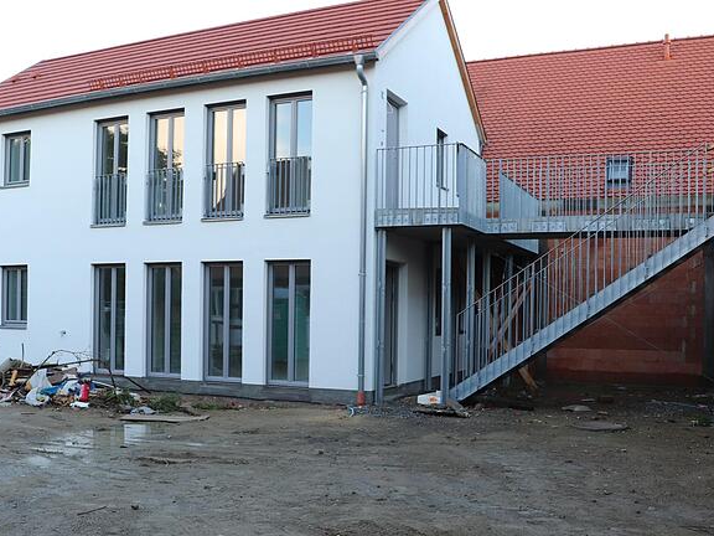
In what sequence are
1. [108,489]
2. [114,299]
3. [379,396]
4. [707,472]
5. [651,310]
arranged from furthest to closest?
[651,310] → [114,299] → [379,396] → [707,472] → [108,489]

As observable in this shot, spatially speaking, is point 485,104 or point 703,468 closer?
point 703,468

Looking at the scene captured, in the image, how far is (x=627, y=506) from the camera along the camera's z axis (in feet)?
22.7

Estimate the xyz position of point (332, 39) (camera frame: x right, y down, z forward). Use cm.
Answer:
(-41, -384, 1456)

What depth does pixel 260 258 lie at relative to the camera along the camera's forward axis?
45.7ft

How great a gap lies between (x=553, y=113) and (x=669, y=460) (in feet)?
45.6

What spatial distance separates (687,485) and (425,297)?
8.08 m

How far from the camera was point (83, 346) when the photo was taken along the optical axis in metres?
16.0

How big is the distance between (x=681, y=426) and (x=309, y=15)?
968 centimetres

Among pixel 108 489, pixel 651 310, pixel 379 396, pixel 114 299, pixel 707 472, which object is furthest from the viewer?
pixel 651 310

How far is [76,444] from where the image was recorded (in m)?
9.66

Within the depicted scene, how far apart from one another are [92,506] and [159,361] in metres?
8.80

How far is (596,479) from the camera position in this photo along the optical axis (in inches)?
317

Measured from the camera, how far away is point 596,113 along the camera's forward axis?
21203mm

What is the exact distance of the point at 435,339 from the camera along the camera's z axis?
1606 centimetres

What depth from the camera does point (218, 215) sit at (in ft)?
47.7

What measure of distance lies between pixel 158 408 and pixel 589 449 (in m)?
6.16

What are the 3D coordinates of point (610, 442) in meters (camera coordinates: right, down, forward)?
(3.00, 2.06, 10.37)

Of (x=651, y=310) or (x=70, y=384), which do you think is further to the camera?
(x=651, y=310)

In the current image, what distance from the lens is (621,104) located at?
2124 cm

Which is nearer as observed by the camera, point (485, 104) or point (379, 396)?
point (379, 396)

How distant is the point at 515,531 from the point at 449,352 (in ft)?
23.5

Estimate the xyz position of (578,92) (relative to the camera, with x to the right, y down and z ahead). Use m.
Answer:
(5.58, -4.43, 22.10)
